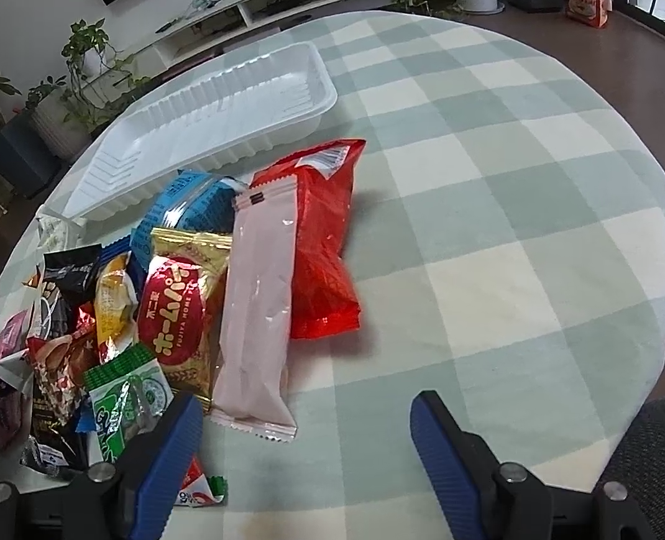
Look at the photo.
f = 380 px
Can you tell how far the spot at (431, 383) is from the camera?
6.1 in.
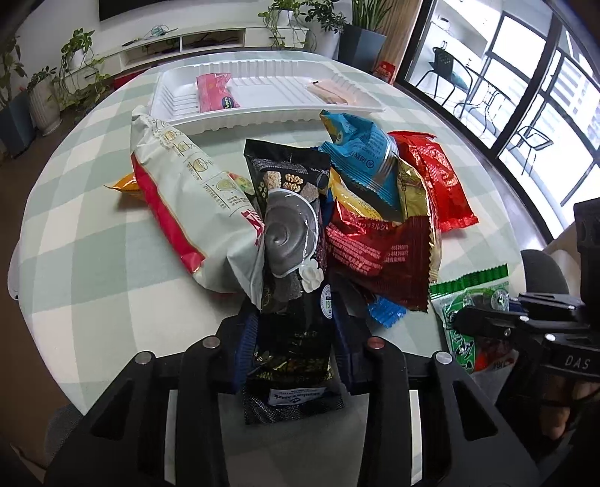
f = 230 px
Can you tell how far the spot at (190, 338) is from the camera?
4.8 in.
